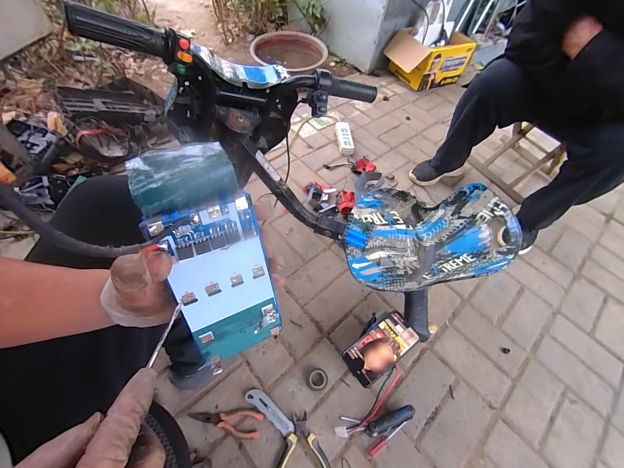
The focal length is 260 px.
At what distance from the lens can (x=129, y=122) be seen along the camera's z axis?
3.433 feet

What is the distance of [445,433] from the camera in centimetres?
59.8

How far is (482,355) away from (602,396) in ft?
0.962

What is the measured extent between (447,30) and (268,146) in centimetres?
141.6

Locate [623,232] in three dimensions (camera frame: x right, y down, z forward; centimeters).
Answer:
(115.9, -0.4, 97.5)

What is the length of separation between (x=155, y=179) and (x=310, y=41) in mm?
1651

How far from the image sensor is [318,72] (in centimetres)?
48.5

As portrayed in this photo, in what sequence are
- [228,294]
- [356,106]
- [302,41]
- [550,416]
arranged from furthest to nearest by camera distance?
[302,41]
[356,106]
[550,416]
[228,294]

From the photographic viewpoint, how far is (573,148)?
69.6cm

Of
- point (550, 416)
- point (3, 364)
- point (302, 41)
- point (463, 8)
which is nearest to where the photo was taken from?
point (3, 364)

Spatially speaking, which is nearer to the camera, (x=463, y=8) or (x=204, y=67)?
(x=204, y=67)

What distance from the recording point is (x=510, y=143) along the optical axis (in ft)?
3.475

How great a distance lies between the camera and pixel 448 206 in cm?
68.8

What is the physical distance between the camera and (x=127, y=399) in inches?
6.20

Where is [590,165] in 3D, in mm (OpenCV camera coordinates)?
(685, -168, 644)

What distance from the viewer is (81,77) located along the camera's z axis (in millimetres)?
1233

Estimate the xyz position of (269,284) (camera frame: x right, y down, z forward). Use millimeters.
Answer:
(-37, 43, 224)

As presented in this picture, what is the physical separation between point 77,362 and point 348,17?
176.8 cm

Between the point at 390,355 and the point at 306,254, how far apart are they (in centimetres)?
39.5

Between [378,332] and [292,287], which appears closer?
[378,332]

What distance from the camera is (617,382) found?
680mm

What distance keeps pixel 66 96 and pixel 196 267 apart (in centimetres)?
135.2

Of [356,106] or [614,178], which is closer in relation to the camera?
[614,178]
